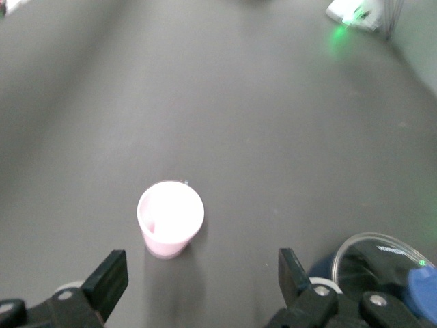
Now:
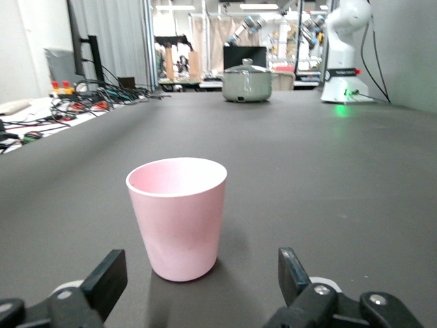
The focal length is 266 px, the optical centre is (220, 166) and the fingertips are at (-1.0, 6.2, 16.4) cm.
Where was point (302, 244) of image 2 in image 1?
[243, 235]
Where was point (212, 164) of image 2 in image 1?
[193, 194]
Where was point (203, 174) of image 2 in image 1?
[187, 209]
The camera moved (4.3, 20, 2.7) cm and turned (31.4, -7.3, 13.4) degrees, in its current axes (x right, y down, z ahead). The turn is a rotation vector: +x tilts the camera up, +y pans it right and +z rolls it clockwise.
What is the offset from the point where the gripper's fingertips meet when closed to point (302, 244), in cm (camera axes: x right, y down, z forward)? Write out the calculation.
In image 1: (243, 235)
Lens distortion: small
With the camera's turn undone = (243, 235) rotated by (-31.4, 7.3, -13.4) degrees = (338, 428)
Parallax in y = 428 - 244 = 184 px
Pixels from centre = 428 - 166 = 262 px
Depth = (focal length · move down - pixels from centre · move ahead) / parallax = (266 · 20 - 262 · 2.7) / 184 = (5320 - 707.4) / 184 = 4612.6 / 184 = 25.1 cm
Right of the camera = (x - centre x) · depth / focal length = (302 - 220) · 25.1 / 266 = 7.7 cm
Down from the camera = (y - centre y) · depth / focal length = (244 - 166) · 25.1 / 266 = 7.4 cm
From the fingertips = (right, down, depth) - fingertips = (7.7, 7.4, 25.1) - (-1.0, 6.2, 16.4) = (8.7, 1.2, 8.7) cm
Between the fingers? no
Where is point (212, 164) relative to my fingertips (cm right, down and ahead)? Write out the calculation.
In image 1: (193, 194)
Lens distortion: small
With the camera's turn undone = (193, 194) rotated by (-31.4, 7.3, -13.4) degrees = (255, 371)
Parallax in y = 371 - 164 = 207 px
Pixels from centre = 371 - 166 = 205 px
Depth = (focal length · move down - pixels from centre · move ahead) / parallax = (266 · 20 - 205 · 2.7) / 207 = (5320 - 553.5) / 207 = 4766.5 / 207 = 23.0 cm
Right of the camera = (x - centre x) · depth / focal length = (212 - 220) · 23.0 / 266 = -0.7 cm
Down from the camera = (y - centre y) · depth / focal length = (164 - 166) · 23.0 / 266 = -0.2 cm
From the fingertips = (right, down, depth) - fingertips = (-0.7, -0.2, 23.0) - (-1.0, 6.2, 16.4) = (0.3, -6.4, 6.6) cm
Between the fingers? no
